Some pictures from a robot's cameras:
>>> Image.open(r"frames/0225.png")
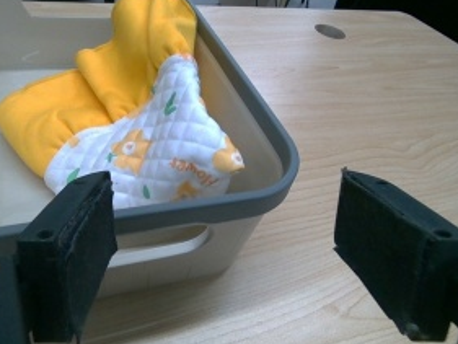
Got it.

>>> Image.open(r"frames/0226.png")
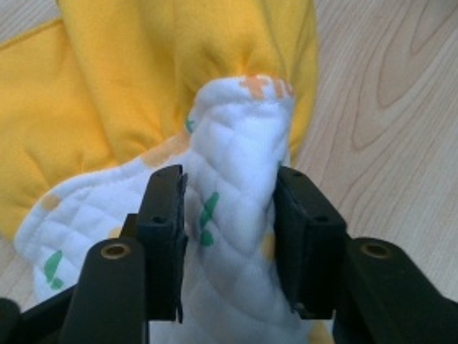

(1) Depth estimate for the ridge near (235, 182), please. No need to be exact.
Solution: 9 cm
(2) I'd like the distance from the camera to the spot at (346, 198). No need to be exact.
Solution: 17 cm
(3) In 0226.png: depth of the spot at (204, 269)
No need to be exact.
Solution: 9 cm
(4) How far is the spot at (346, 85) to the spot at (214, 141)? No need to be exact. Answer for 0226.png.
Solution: 12 cm
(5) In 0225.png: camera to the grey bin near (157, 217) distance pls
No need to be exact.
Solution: 14 cm
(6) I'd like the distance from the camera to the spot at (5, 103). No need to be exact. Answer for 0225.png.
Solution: 24 cm
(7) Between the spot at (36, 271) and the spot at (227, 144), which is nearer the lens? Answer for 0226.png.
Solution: the spot at (227, 144)
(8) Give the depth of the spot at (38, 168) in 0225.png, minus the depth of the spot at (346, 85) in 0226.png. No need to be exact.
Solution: 3 cm
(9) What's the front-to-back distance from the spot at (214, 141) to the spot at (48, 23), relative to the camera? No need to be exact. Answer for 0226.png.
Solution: 7 cm
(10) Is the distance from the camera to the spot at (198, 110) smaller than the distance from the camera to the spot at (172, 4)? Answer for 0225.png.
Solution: yes
